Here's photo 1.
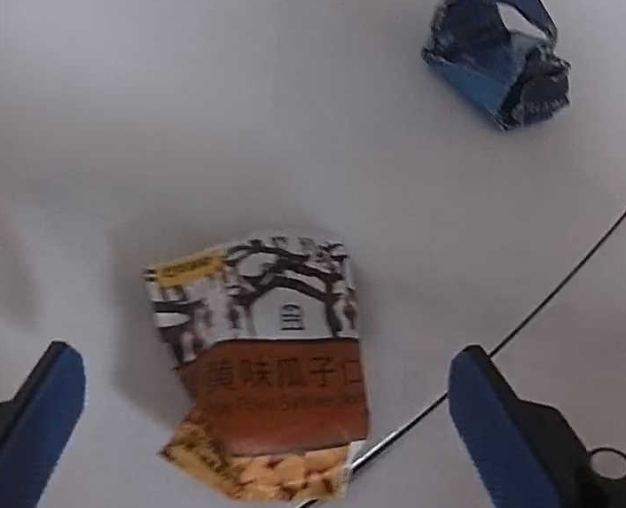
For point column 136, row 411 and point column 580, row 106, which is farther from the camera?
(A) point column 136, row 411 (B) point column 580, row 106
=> B
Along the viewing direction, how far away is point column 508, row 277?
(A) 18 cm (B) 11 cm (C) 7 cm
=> A
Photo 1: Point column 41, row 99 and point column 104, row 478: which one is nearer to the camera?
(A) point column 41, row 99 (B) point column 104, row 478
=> B
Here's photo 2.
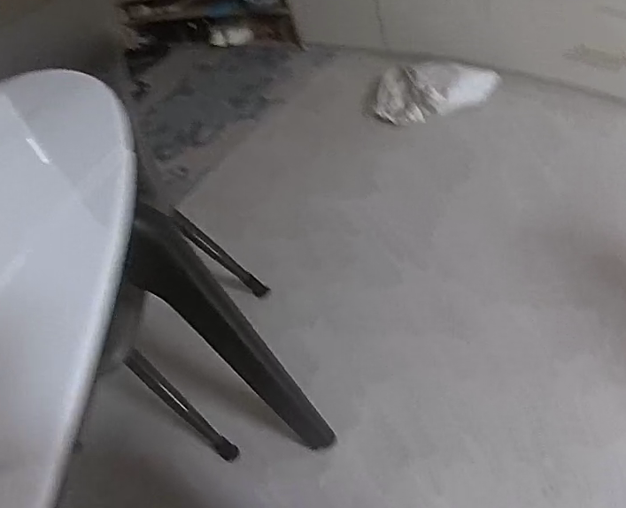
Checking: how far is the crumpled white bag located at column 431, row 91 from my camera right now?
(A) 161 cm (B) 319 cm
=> A
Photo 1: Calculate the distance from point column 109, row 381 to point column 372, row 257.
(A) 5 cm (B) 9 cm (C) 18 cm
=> B
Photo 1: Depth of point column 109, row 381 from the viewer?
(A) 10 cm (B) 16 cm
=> B
